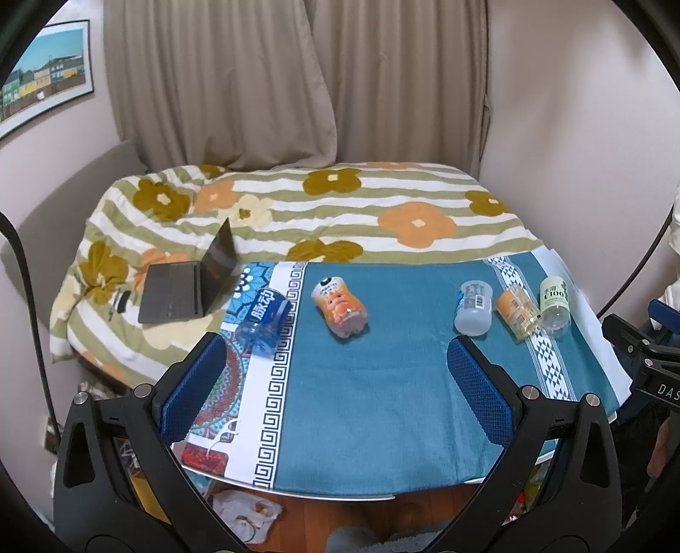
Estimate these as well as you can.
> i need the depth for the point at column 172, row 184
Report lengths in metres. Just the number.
1.141
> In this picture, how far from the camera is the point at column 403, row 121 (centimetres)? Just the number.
130.7
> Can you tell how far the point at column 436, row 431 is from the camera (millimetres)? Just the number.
267
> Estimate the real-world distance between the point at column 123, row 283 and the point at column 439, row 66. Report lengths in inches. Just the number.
70.6
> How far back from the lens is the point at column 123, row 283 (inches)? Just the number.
27.7
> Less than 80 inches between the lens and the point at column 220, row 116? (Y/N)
Y.
